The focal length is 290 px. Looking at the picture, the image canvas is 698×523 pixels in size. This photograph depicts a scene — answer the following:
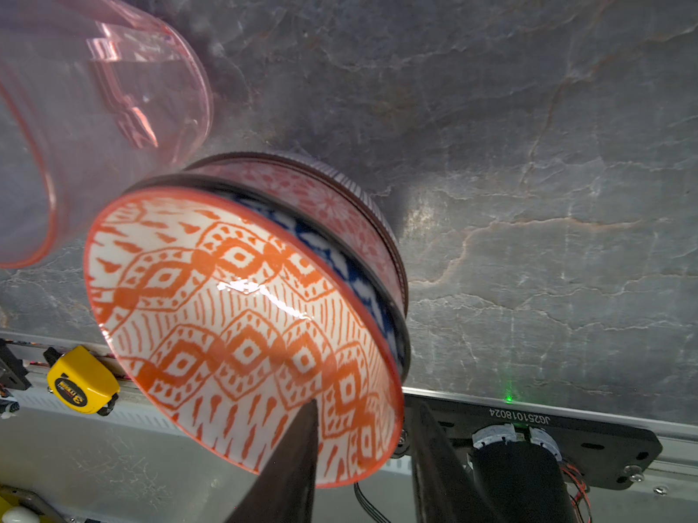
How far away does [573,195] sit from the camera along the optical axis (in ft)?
0.450

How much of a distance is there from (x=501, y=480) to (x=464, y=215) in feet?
0.571

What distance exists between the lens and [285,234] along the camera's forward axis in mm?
68

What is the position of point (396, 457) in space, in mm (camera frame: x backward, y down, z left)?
(-274, 170, -45)

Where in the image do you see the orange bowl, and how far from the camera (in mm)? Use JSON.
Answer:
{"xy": [235, 316], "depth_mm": 151}

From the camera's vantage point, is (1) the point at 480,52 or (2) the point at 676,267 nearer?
(1) the point at 480,52

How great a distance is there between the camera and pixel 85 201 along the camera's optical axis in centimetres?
9.1

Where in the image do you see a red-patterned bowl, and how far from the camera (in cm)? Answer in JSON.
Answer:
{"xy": [339, 199], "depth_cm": 9.2}

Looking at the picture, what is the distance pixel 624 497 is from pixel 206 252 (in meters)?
0.385

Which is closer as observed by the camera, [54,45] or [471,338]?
[54,45]

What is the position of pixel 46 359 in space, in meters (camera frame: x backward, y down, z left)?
(-0.317, 0.093, 0.306)

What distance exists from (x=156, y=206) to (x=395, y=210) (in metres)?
0.110

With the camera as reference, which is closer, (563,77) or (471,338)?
(563,77)

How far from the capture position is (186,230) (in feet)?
0.386

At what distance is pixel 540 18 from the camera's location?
10.7 cm

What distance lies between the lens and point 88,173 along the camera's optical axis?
8.9cm

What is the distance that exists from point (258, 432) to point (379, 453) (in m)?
0.065

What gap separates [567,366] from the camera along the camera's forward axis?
19.3cm

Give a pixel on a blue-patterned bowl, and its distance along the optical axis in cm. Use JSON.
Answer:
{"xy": [367, 276], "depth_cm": 7.8}

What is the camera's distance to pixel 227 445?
13.4 centimetres
